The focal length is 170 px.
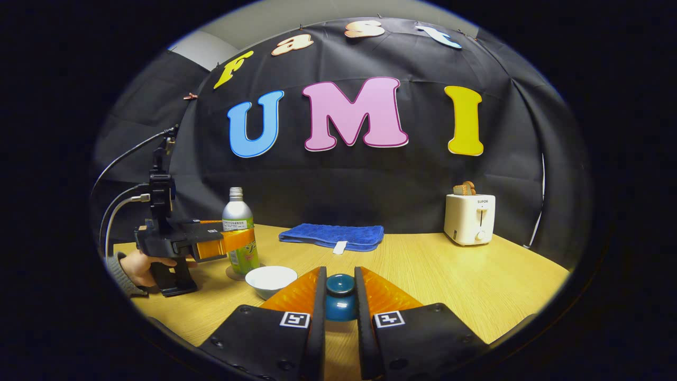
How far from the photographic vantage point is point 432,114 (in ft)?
1.447

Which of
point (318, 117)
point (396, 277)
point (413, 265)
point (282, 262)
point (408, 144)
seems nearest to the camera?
point (396, 277)

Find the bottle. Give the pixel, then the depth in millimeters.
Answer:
[236, 211], 262 millimeters

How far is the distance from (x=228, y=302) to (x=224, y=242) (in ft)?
0.377

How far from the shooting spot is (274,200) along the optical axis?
699 millimetres

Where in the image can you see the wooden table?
(476, 286)

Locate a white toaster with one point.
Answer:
(469,218)

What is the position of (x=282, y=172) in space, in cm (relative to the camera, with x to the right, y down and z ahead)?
(-23.4, -10.3, 66.0)

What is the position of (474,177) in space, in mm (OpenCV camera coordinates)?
(460, -68, 443)

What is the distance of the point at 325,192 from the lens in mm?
628

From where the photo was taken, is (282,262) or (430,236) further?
(430,236)

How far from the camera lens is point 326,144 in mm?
585

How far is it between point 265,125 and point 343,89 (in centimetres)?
37.4

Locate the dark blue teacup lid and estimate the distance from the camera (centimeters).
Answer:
(340, 299), 10.1 centimeters

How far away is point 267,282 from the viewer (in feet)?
0.660

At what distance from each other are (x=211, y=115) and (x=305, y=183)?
0.882m

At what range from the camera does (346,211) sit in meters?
0.621

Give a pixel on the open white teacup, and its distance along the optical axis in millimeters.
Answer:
(271, 280), 210 millimeters

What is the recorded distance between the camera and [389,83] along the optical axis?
18.25 inches

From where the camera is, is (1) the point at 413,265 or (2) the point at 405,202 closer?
(1) the point at 413,265

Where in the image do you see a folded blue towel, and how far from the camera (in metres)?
(333, 235), 0.552 metres

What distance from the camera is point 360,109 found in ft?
1.693

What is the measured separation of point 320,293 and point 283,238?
0.498 metres
